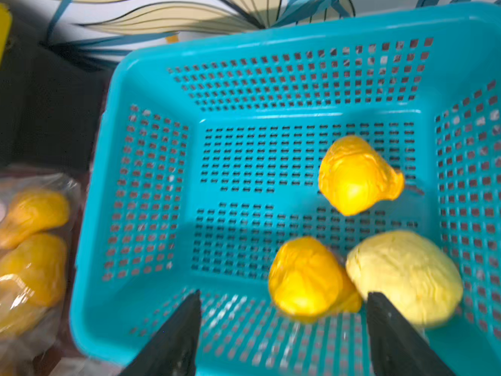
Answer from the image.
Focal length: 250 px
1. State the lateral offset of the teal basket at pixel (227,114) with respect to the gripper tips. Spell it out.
left seven centimetres
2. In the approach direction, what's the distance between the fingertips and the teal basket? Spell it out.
twenty-six centimetres
